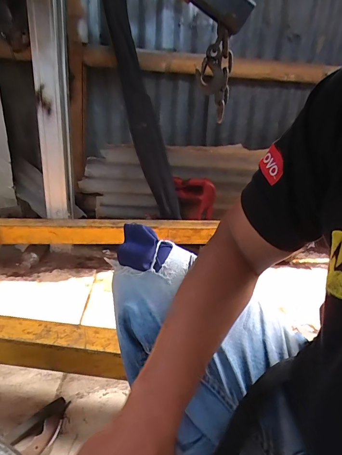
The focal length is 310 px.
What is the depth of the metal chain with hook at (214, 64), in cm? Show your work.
Edge pixels: (228, 31), (217, 122)
Physical span ≈ 21.5 cm
Span in the image = √((228 - 217)² + (122 - 31)²) = 92 px
Distance from the camera = focal length × physical span / span in the image = 310 × 21.5 / 92 = 72.4 cm
